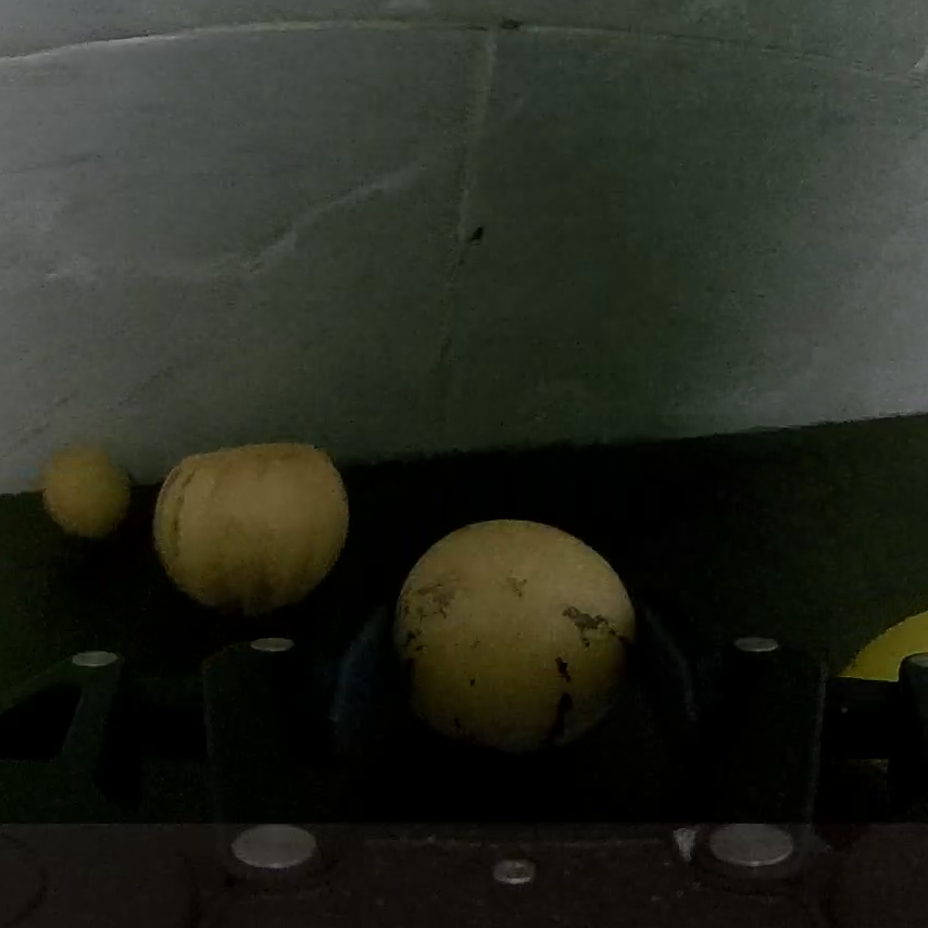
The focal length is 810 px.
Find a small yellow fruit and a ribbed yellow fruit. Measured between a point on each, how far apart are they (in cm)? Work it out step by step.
Small yellow fruit: at (85, 491), depth ≈ 17.8 cm
Ribbed yellow fruit: at (251, 527), depth ≈ 16.9 cm
Difference in the image plane ≈ 4.8 cm
Depth difference = 17.8 - 16.9 = 0.9 cm
Distance = √(difference in the image plane² + depth difference²) = √(4.8² + 0.9²) = 4.9 cm
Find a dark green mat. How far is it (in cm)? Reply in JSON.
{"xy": [887, 494], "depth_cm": 24.4}
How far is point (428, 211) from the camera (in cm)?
17.4
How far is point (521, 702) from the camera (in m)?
0.121
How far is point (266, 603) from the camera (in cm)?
17.3
